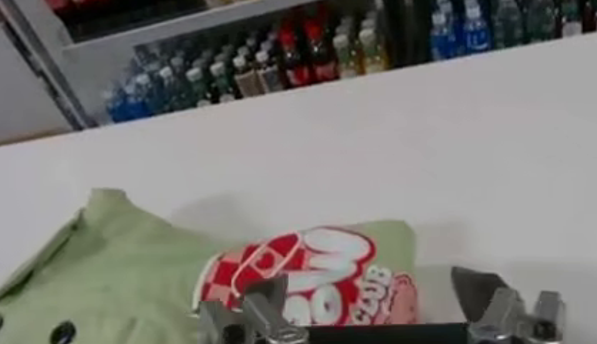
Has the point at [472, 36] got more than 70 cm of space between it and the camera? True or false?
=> True
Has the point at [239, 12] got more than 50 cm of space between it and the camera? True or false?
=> True
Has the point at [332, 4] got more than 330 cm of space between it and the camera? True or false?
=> False
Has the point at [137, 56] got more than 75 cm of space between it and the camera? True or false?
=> True
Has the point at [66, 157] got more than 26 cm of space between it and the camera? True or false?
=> True
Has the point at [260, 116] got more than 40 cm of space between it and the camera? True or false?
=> True
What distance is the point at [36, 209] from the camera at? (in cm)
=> 49.0
